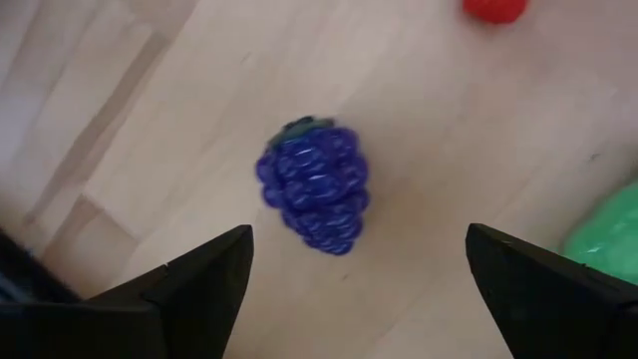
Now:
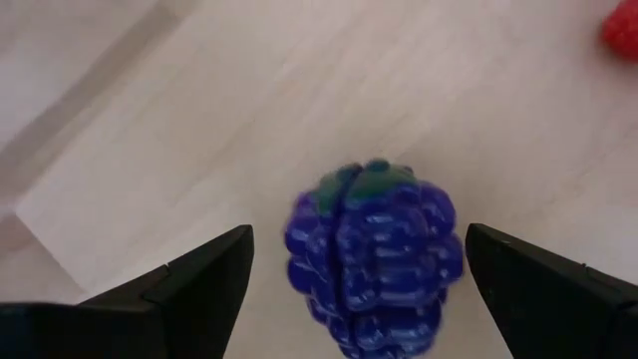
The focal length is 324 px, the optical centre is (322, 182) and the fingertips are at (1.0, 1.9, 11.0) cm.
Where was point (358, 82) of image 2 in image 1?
[304, 59]
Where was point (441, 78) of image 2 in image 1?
[359, 50]
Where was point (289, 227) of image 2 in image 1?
[256, 168]
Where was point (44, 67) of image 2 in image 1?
[83, 91]
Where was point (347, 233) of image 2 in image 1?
[285, 161]
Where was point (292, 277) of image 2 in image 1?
[268, 200]
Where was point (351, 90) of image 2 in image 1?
[299, 66]
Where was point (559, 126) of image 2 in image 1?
[444, 76]
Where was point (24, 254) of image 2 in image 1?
[93, 223]
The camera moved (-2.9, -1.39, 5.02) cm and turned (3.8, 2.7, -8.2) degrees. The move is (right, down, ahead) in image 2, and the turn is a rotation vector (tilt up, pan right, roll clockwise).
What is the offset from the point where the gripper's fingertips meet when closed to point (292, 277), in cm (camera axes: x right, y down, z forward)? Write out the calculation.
Same point in image 1: (268, 200)
Lens distortion: small
Corrected for the turn = (268, 200) rotated by (-3.8, -2.7, 8.2) degrees = (248, 213)
Parallax in y = 213 - 277 = -64 px
Pixels from centre = 213 - 182 = 31 px
Depth = (focal length * move down - pixels from centre * move ahead) / parallax = (324 * (-1.39) - 31 * 5.02) / (-64) = (-450.36 - 155.62) / (-64) = -605.98 / (-64) = 9.5 cm
Right of the camera = (x - centre x) * depth / focal length = (292 - 322) * 9.5 / 324 = -0.9 cm
Down from the camera = (y - centre y) * depth / focal length = (277 - 182) * 9.5 / 324 = 2.8 cm
From the fingertips = (right, down, depth) - fingertips = (-0.9, 2.8, 9.5) - (1.0, 1.9, 11.0) = (-1.9, 0.9, -1.5) cm
Between the fingers? yes
